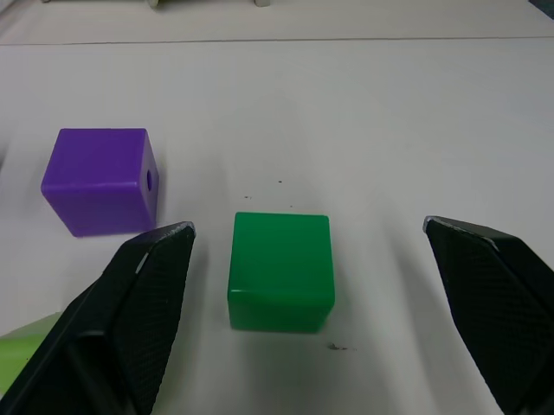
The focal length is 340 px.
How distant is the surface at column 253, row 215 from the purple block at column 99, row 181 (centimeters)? 5.3
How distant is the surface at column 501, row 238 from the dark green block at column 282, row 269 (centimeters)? 5.5
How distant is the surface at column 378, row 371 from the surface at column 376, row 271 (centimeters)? 3.8
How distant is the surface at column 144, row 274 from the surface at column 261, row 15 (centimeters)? 25.6
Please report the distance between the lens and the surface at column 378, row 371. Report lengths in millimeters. 115
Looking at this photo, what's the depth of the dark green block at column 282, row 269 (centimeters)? 9.9
